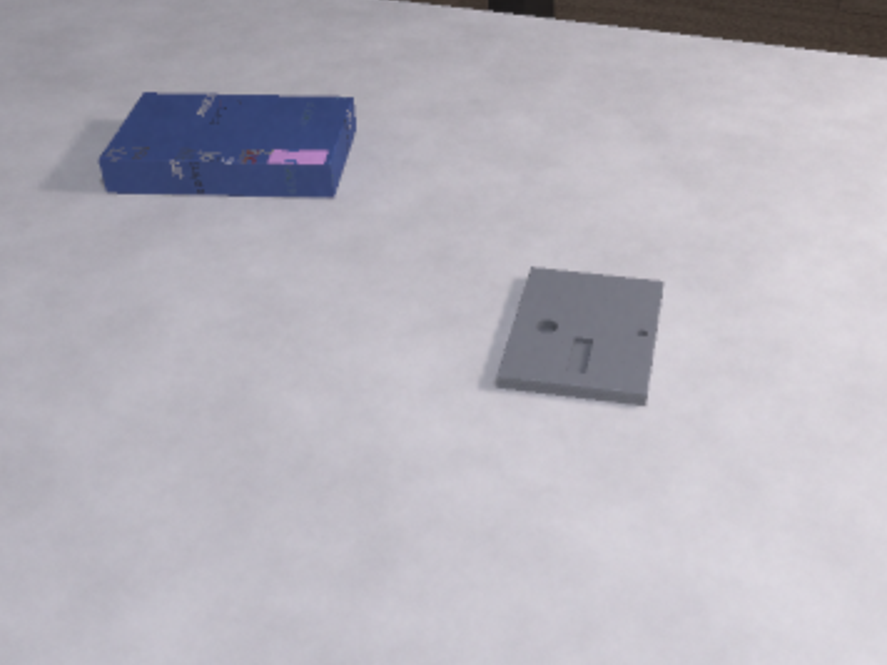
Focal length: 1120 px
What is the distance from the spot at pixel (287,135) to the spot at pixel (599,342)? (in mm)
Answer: 298
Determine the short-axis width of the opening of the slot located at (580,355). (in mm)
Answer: 11
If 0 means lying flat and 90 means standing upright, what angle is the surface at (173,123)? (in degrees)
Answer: 0
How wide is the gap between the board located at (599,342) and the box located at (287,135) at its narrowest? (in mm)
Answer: 166
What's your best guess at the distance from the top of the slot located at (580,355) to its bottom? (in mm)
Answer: 4
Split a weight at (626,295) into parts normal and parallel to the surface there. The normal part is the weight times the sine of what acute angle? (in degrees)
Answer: 90
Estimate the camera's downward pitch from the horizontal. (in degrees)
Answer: 38
